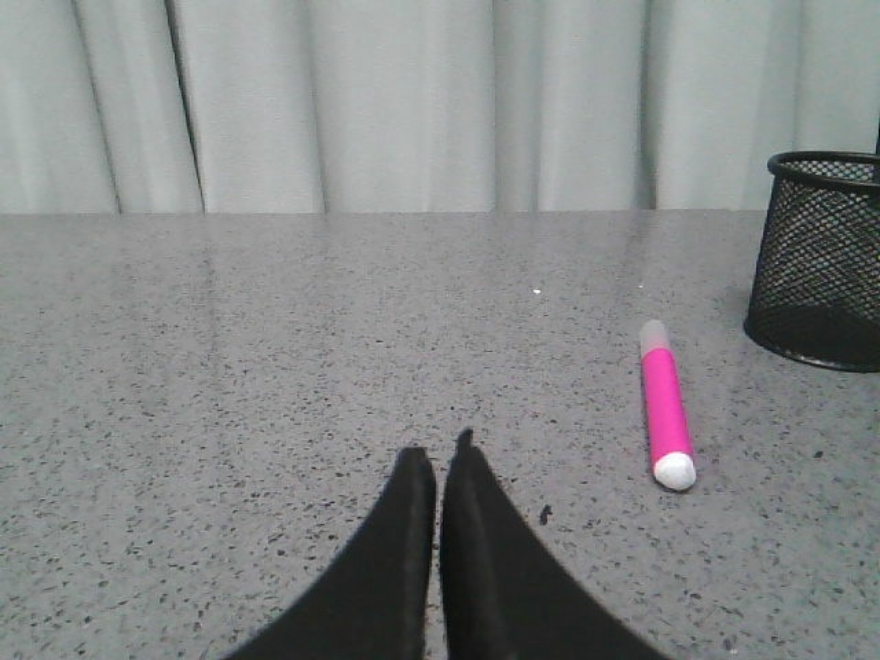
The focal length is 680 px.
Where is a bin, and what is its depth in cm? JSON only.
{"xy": [821, 263], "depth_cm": 33.8}
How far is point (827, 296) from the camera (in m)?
0.342
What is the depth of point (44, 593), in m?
0.211
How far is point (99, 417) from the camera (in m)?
0.303
